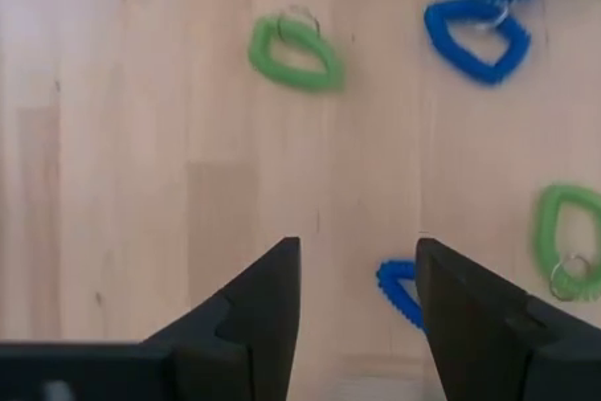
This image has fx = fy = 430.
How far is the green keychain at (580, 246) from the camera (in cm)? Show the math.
Physical size ~ 5.7 cm
Opposite edges: (580, 187), (580, 299)
Apparent size = 299 - 187 = 112 px
Distance from the camera = focal length * physical size / apparent size = 430 * 5.7 / 112 = 21.9 cm
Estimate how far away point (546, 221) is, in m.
0.22
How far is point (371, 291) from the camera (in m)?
0.24
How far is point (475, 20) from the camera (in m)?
0.23
